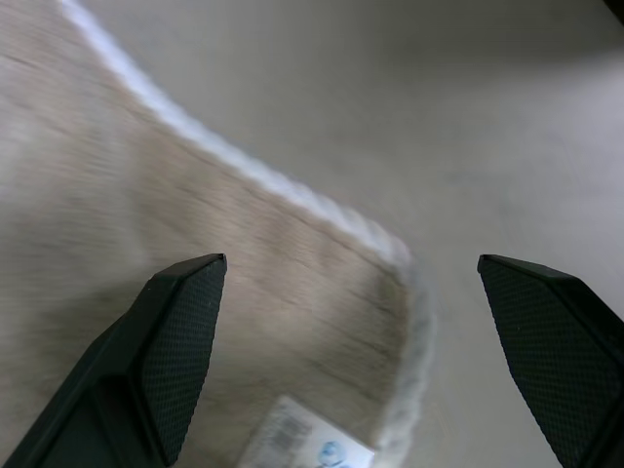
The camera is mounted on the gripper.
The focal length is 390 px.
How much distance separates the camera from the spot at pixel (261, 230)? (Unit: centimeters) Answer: 11.5 centimeters
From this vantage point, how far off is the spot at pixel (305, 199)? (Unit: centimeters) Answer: 12.1 centimeters
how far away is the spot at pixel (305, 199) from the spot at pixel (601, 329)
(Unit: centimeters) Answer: 8.1 centimeters
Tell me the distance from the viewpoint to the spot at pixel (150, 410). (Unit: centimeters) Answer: 6.1 centimeters
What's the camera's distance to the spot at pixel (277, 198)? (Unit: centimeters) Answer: 11.8 centimeters
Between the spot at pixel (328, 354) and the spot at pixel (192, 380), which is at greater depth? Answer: The spot at pixel (328, 354)
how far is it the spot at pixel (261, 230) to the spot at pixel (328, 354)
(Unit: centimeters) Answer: 4.0 centimeters
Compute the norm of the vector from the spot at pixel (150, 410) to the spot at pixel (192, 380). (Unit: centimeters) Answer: 1.7 centimeters
